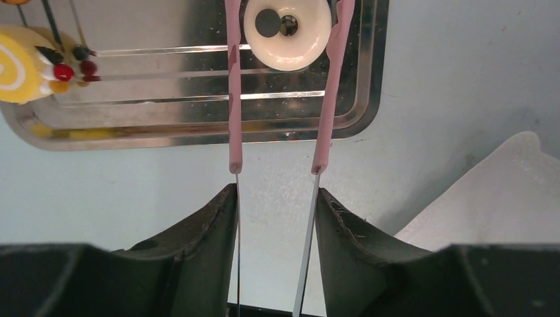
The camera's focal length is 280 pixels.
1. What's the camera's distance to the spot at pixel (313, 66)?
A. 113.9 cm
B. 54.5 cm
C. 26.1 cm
C.
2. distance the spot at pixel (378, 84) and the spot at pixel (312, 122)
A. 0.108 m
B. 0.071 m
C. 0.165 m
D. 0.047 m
B.
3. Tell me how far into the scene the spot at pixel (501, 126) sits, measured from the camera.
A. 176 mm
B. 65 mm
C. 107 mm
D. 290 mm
D.
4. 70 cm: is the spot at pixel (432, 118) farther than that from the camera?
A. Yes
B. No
B.
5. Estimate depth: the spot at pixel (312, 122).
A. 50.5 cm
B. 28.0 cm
B.
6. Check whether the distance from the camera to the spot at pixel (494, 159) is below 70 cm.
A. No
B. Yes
B.
